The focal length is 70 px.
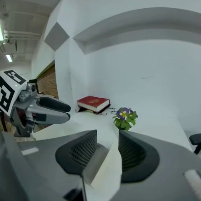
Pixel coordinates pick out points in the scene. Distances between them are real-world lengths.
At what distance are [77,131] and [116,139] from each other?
21.4cm

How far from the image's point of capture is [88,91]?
2.445 feet

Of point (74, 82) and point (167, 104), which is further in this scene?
point (74, 82)

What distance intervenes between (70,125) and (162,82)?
663 mm

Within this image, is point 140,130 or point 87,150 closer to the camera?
point 87,150

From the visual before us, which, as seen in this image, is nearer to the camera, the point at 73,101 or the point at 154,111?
the point at 154,111

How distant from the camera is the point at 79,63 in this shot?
1.992 ft

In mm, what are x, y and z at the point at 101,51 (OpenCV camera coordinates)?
(-2, -430, 521)

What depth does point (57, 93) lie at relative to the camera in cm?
129.2

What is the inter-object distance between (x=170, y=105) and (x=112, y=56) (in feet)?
1.86

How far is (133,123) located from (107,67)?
0.47 m

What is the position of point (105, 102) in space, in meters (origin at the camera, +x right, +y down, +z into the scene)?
(0.042, 0.017, 0.553)

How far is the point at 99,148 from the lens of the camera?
249mm

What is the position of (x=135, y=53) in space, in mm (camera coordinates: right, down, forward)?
(237, -325, 376)

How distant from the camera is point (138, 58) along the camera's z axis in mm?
379

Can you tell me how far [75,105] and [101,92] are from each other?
0.28 meters

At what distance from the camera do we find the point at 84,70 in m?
0.67

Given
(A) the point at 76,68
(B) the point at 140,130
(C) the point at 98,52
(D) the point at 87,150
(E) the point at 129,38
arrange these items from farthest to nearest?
(A) the point at 76,68, (C) the point at 98,52, (E) the point at 129,38, (B) the point at 140,130, (D) the point at 87,150

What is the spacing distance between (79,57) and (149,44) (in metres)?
0.61

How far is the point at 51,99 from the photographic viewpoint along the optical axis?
18.7 centimetres

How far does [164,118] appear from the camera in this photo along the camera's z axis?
36.4 centimetres

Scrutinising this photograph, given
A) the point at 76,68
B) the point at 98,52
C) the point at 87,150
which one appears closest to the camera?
the point at 87,150

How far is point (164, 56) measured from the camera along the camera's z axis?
27.3cm
